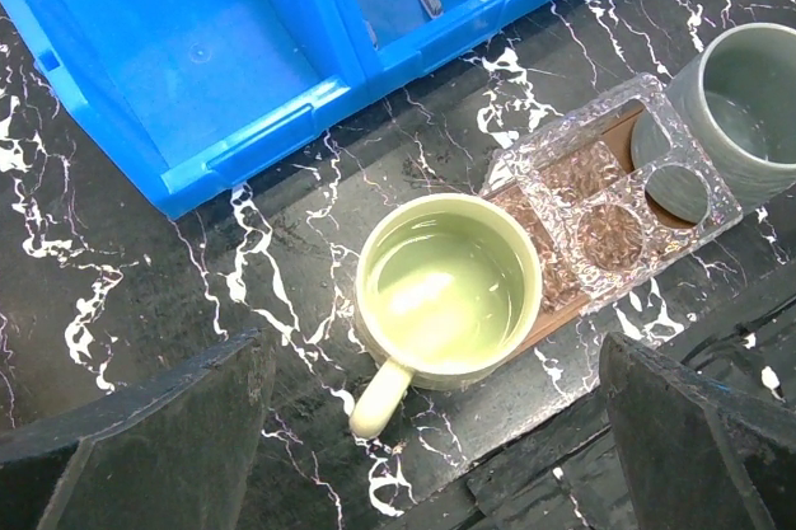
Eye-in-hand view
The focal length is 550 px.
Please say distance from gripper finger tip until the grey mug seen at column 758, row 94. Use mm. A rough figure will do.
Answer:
Estimated at 333 mm.
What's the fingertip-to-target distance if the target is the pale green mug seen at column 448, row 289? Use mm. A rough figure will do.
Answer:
Roughly 196 mm.
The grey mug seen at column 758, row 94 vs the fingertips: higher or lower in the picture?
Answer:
The grey mug seen at column 758, row 94 is higher in the picture.
